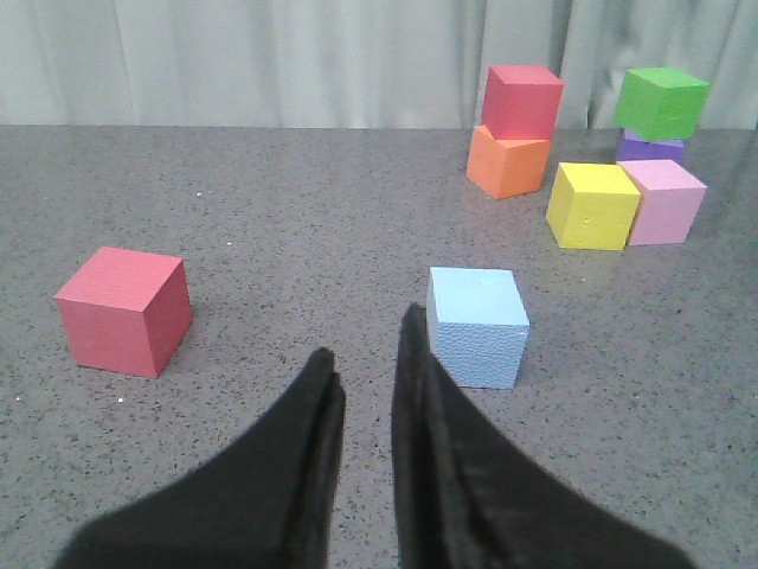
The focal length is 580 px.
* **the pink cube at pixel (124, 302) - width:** 9.2 centimeters
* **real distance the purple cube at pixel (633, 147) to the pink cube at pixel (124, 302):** 53.2 centimeters
